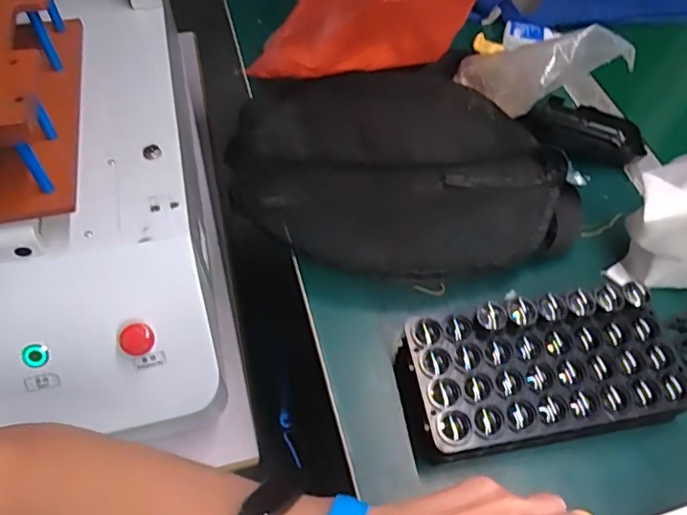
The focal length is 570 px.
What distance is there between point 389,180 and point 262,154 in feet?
0.392

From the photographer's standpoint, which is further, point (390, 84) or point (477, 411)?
point (390, 84)

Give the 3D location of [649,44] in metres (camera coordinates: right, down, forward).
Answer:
(0.559, -0.390, 1.013)

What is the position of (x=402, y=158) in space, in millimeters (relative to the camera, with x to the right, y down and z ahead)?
(54, -90, 510)

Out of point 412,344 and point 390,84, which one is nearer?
point 412,344

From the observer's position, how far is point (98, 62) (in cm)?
76.4

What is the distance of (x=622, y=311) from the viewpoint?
1.401ft

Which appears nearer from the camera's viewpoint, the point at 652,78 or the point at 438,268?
the point at 438,268

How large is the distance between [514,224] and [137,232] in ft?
1.116

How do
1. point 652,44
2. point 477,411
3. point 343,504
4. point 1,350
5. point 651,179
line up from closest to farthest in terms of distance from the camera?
point 343,504, point 477,411, point 651,179, point 1,350, point 652,44

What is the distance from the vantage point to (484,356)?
0.406 m

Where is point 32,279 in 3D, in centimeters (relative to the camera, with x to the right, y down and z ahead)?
(-27.2, 2.0, 50.5)

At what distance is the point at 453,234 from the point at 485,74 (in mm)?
214

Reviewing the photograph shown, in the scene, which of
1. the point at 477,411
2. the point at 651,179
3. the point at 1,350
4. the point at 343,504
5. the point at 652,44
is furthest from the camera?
the point at 652,44

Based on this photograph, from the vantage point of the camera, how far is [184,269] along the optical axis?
20.59 inches

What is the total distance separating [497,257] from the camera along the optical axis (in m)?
0.483

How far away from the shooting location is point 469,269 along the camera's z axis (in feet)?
1.545

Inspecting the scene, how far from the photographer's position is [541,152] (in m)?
0.509

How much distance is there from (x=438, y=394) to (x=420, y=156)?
0.728 feet

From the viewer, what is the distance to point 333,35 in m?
0.470

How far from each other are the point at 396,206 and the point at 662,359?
0.776 ft

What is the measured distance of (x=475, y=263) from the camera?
18.73 inches

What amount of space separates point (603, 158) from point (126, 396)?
517 mm
